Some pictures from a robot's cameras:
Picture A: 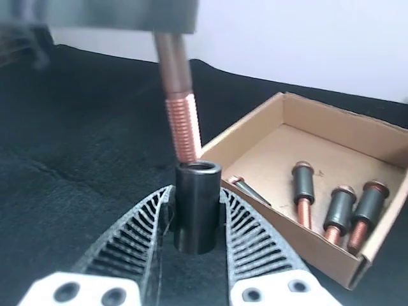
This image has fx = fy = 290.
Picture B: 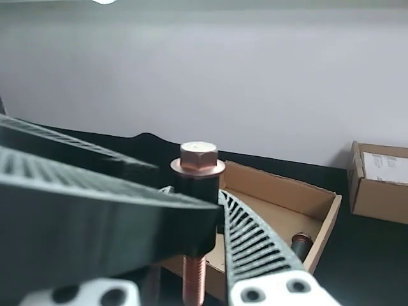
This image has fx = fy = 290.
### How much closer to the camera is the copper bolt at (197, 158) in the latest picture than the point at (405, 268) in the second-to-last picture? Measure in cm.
9.8 cm

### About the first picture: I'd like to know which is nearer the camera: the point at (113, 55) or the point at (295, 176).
the point at (295, 176)

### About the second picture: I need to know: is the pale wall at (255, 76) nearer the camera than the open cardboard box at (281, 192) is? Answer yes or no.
no

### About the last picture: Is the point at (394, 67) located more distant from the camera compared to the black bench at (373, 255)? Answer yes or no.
yes

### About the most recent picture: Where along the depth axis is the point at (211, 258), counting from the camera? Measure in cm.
approx. 29.0 cm

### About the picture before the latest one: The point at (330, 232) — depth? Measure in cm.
approx. 22.7 cm

